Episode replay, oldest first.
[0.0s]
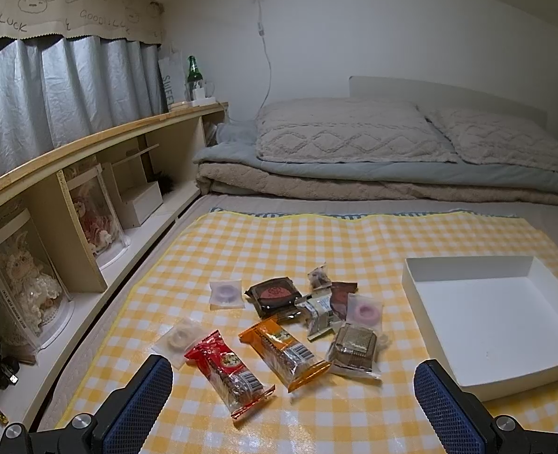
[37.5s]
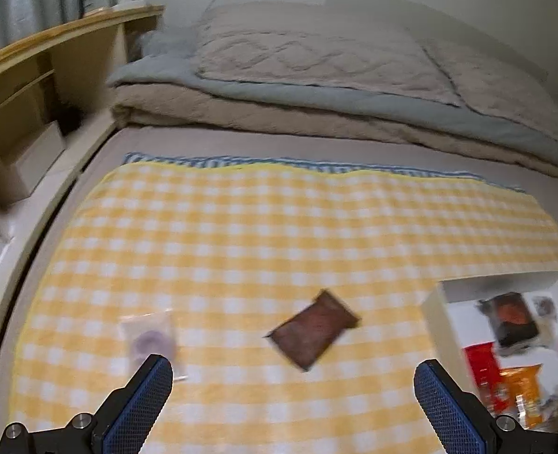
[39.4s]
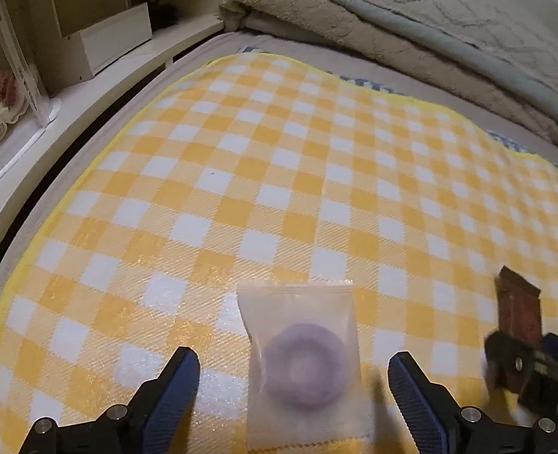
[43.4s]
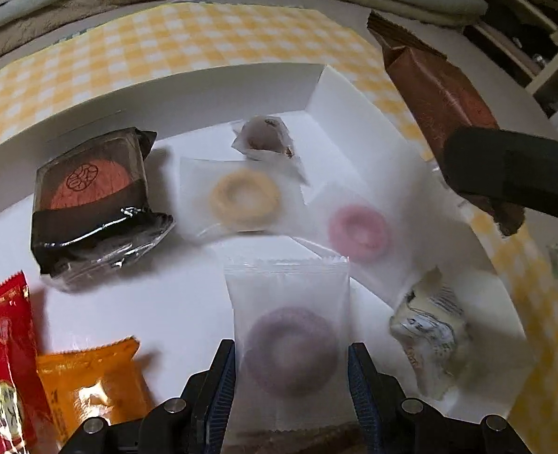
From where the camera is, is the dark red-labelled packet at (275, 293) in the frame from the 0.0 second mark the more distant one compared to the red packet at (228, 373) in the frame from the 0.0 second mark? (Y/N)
Y
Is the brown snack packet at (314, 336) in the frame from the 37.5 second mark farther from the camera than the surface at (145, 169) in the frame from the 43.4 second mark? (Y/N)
Y
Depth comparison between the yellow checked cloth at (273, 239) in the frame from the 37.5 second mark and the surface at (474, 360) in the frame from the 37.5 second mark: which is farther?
The yellow checked cloth at (273, 239) in the frame from the 37.5 second mark
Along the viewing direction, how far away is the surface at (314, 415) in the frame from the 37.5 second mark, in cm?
Around 21.3 centimeters
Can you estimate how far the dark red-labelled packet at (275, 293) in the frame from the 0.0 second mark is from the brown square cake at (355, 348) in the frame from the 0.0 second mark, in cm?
Around 15.3 centimeters
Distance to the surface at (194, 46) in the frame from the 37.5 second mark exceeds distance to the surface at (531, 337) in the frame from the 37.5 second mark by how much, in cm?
Around 36.9 centimeters
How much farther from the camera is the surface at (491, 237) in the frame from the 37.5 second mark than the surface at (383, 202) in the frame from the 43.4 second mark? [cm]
19.6 centimeters
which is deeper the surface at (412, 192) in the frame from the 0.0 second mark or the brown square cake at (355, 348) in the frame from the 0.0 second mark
The surface at (412, 192) in the frame from the 0.0 second mark
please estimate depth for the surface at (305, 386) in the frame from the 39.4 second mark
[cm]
Around 9.6 centimeters
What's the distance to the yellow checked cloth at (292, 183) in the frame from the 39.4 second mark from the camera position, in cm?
Around 15.7 centimeters
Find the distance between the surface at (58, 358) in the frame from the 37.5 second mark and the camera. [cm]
Around 20.1 centimeters
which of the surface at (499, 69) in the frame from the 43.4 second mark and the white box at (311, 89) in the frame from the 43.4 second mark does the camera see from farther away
The surface at (499, 69) in the frame from the 43.4 second mark
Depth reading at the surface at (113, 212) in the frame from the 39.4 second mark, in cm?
Around 13.0 centimeters
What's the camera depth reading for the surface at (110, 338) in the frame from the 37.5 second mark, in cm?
Around 23.1 centimeters
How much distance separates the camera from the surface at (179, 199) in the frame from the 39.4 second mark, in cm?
Around 14.0 centimeters
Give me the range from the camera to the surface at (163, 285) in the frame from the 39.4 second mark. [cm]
Around 11.2 centimeters
